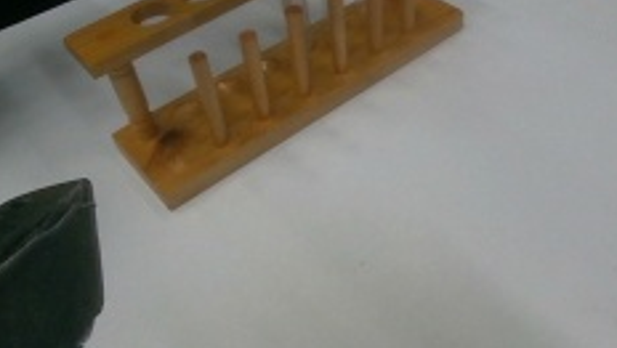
Q: For this photo, is pixel [240, 328] or the rack @ [291, 102] closer to the camera?
A: Pixel [240, 328]
Q: Need the closer of pixel [456, 35] and pixel [147, 38] to the camera.
A: Pixel [147, 38]
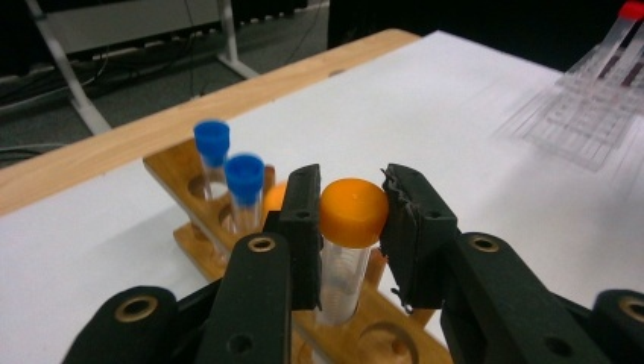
Q: For this photo, is the orange-capped tube @ [350, 211] or pixel [73, 44] closer to the camera?
A: The orange-capped tube @ [350, 211]
Q: Need the closer of pixel [90, 23] and pixel [154, 81] to the camera.
A: Pixel [90, 23]
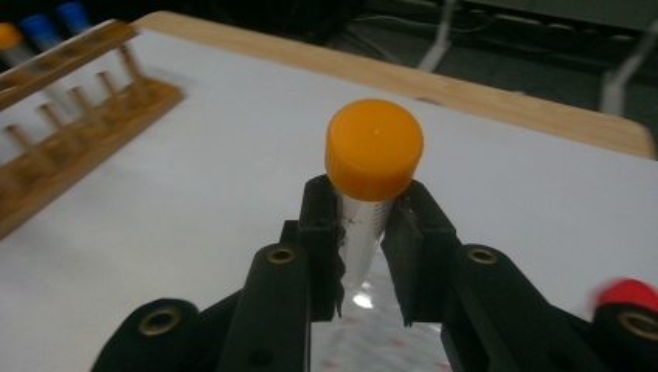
Q: For this photo, is the orange cap @ [374, 144] or pixel [149, 129] closer to the camera?
A: The orange cap @ [374, 144]
Q: Need the closer of pixel [141, 351] and the wooden peg rack @ [73, 146] to the camera.
A: Pixel [141, 351]
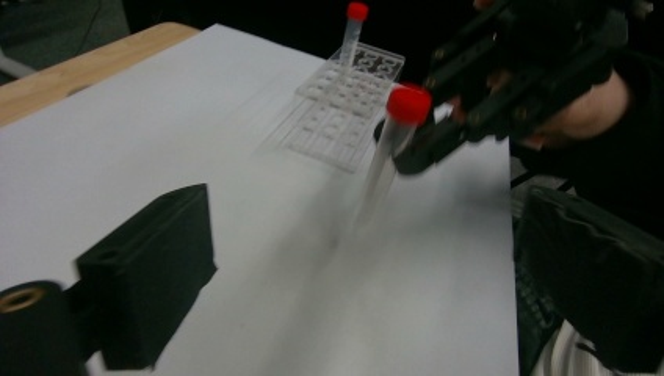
Q: For this photo, is pixel [49, 223] or the held tube @ [392, 148] closer to the camera?
A: The held tube @ [392, 148]
Q: Need the closer of pixel [151, 21] and pixel [497, 220] to the camera.
A: Pixel [497, 220]
